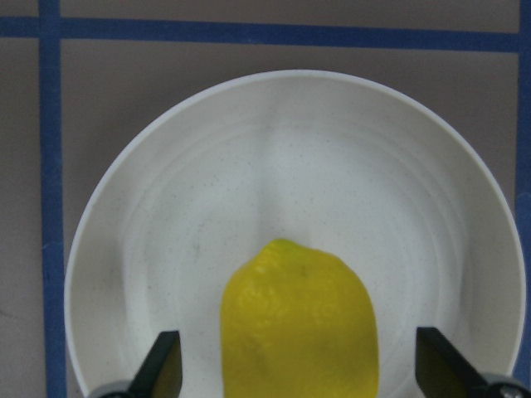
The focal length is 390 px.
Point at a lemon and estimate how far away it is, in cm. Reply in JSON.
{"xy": [299, 339], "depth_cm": 12.7}
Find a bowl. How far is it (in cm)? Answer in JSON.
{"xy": [325, 161], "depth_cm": 18.6}
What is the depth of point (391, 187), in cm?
18.8
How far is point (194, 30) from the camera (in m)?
0.18
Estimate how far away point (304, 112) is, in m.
0.18
